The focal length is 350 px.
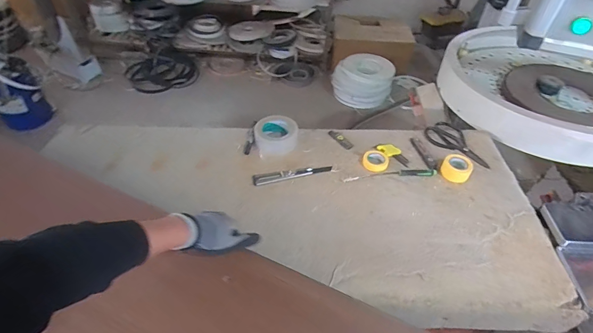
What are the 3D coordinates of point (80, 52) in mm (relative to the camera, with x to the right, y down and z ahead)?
(-1364, -717, 2180)

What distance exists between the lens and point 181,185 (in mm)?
841

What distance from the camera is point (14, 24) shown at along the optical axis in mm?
2135

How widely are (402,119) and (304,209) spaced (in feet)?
5.81

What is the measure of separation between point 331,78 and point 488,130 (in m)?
1.61

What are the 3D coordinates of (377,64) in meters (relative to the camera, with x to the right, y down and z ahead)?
(0.538, -0.678, 2.290)

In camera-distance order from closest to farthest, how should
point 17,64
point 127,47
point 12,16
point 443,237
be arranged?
point 443,237, point 17,64, point 12,16, point 127,47

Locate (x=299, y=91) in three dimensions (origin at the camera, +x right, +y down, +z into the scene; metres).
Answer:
(0.021, -0.550, 2.527)

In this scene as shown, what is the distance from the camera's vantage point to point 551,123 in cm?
88.1

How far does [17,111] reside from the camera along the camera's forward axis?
1.98 metres

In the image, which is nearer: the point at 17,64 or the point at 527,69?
the point at 527,69

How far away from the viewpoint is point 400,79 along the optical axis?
8.464 ft

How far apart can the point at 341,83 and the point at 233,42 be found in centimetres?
88.8

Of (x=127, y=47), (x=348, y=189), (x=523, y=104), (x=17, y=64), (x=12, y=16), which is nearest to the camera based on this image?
(x=348, y=189)

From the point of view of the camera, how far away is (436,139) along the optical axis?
92.5cm

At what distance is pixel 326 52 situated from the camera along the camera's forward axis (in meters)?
2.56

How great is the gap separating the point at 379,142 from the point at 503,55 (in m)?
0.72

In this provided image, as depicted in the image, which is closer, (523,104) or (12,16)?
(523,104)

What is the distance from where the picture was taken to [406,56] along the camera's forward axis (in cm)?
255.7

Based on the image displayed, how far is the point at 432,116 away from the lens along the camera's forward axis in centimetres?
111.0

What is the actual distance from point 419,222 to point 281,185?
1.049 ft

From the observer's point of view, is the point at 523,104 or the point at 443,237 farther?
the point at 523,104

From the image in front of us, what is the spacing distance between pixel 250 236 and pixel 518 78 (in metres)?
1.01
